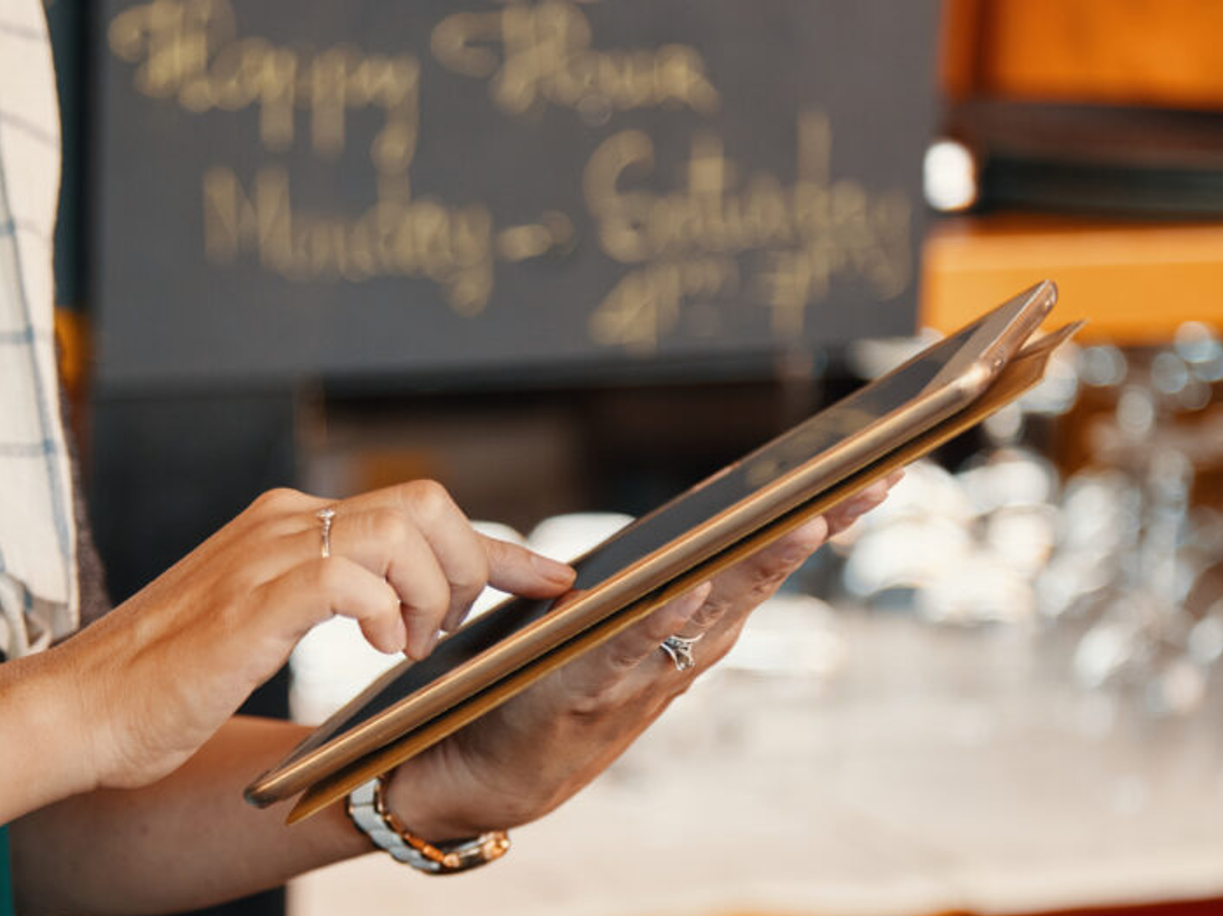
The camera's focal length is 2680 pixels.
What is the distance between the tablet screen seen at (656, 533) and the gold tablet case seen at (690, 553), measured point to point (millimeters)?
40 mm

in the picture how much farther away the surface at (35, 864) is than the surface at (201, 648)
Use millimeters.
245 mm

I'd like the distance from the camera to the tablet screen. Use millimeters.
696 mm

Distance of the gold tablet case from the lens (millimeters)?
657 mm

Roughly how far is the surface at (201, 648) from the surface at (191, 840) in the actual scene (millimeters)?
225 mm

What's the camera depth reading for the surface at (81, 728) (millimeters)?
701 mm

